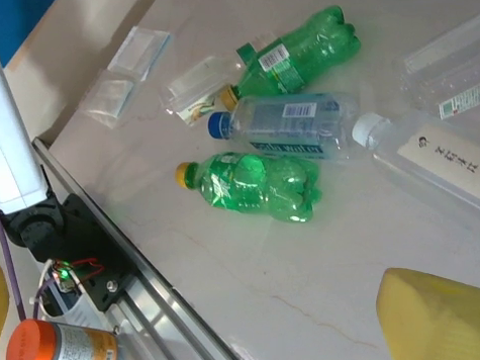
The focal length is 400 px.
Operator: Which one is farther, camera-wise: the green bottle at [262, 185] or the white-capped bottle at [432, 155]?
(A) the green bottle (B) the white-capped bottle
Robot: A
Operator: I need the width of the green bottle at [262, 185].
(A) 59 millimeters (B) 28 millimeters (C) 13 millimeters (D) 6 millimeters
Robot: A
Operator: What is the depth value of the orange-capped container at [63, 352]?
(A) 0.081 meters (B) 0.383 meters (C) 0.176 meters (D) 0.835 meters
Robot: B
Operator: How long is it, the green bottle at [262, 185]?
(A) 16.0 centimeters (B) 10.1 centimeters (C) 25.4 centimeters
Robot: A
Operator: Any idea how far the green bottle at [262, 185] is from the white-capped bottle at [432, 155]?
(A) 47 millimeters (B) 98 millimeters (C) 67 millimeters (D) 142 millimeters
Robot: D
